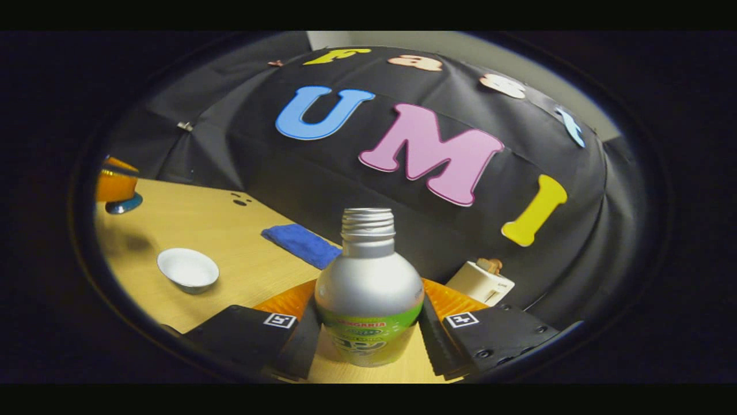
Prompt: How far is the point at (x=315, y=180) from where the picture was taken (inches)?
Response: Depth: 22.3 inches.

Prompt: For this image, determine the depth of the point at (x=332, y=267). I need it in inches.
Response: Roughly 3.9 inches.

Prompt: Is it the point at (x=518, y=200) or the point at (x=314, y=293) that's closer to the camera?
Response: The nearer one is the point at (x=314, y=293).

Prompt: Where along the depth axis is the point at (x=347, y=178), counting from the camera (inches)?
Response: Roughly 21.4 inches from the viewpoint.

Prompt: What is the Euclidean distance between the point at (x=332, y=267) and the point at (x=411, y=87) (inches)?
Response: They're about 25.6 inches apart.

Prompt: Distance of the point at (x=411, y=87) from the lens (inches)?
Response: It's roughly 18.3 inches from the lens.

